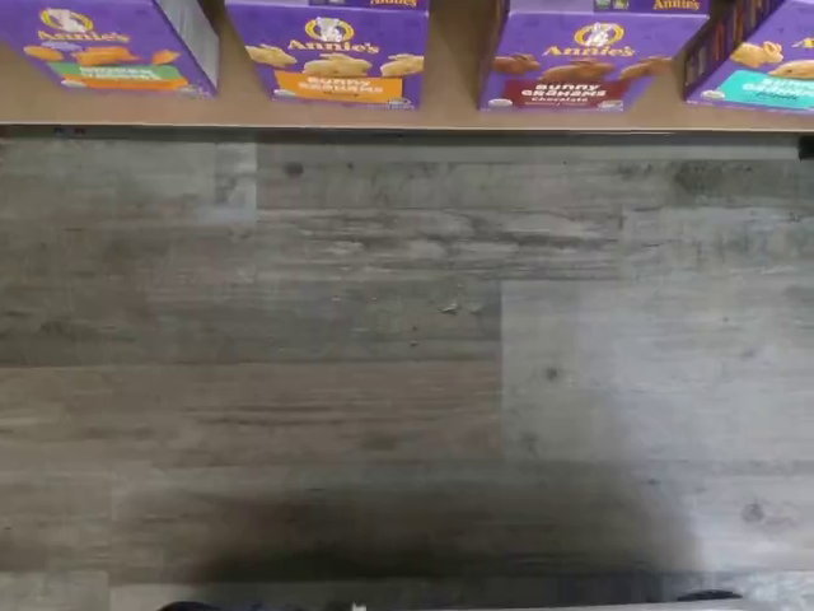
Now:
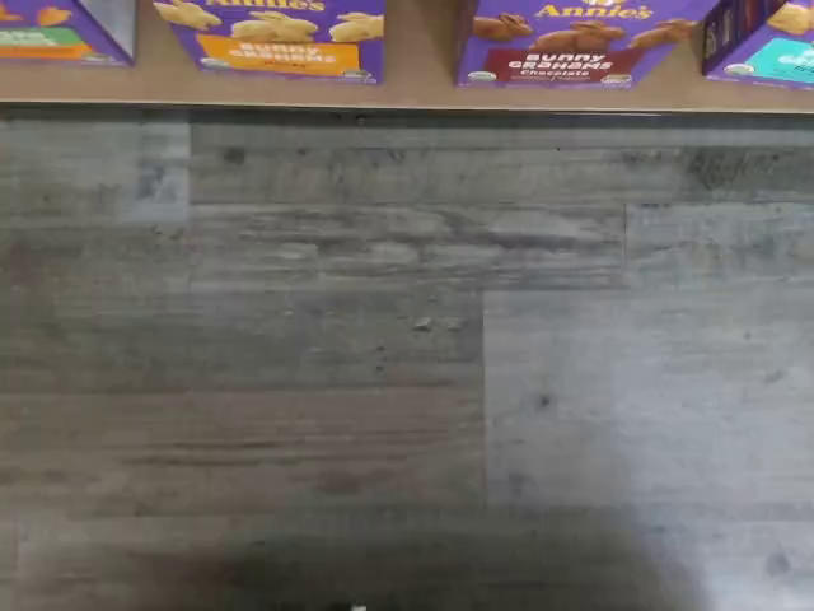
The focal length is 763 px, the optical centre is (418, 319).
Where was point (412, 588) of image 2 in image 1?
[441, 530]
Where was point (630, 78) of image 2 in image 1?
[622, 103]
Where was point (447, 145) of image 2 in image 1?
[470, 159]
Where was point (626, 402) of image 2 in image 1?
[622, 375]
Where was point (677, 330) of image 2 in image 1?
[665, 314]
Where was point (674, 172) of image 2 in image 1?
[663, 181]
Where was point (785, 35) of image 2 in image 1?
[745, 67]
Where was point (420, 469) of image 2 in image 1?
[448, 430]
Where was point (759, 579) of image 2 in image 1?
[738, 527]
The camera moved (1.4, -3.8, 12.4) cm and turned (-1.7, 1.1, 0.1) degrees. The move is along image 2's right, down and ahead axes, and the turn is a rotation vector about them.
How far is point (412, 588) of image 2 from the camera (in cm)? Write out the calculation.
Same point in image 1: (441, 530)
Lens distortion: small
Without the rotation = (441, 530) rotated by (1.7, -1.1, -0.1) degrees = (427, 506)
Shift in y = 506 - 588 = -82 px
Pixels from centre = 506 - 319 = 187 px
Depth = (focal length · move down - pixels from centre · move ahead) / shift = (763 · (-3.8) - 187 · 12.4) / (-82) = (-2899.4 - 2318.8) / (-82) = -5218.2 / (-82) = 63.6 cm
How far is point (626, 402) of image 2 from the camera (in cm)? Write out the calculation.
Same point in image 1: (622, 375)
Lens distortion: small
Without the rotation = (622, 375) rotated by (1.7, -1.1, -0.1) degrees = (606, 352)
Shift in y = 352 - 402 = -50 px
Pixels from centre = 352 - 319 = 33 px
Depth = (focal length · move down - pixels from centre · move ahead) / shift = (763 · (-3.8) - 33 · 12.4) / (-50) = (-2899.4 - 409.2) / (-50) = -3308.6 / (-50) = 66.2 cm
